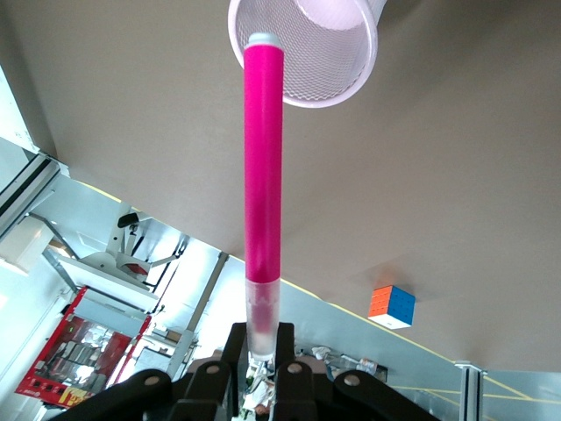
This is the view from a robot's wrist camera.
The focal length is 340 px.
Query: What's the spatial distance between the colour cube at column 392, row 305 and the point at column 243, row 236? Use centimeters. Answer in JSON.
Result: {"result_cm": 31.3}
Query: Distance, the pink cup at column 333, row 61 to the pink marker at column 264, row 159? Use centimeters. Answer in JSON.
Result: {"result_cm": 16.1}
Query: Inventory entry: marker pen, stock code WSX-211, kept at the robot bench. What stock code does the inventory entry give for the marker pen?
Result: The stock code given for the marker pen is WSX-211.
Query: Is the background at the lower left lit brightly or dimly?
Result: It is brightly lit, with some areas looking washed out.
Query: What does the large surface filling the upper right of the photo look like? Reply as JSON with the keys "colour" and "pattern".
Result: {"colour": "greyish brown", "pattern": "plain"}
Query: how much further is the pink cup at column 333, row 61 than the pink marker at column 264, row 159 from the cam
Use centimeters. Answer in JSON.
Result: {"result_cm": 12.6}
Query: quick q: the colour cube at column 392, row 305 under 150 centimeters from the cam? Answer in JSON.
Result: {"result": true}
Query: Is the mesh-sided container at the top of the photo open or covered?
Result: It is open, with no lid over its rim.
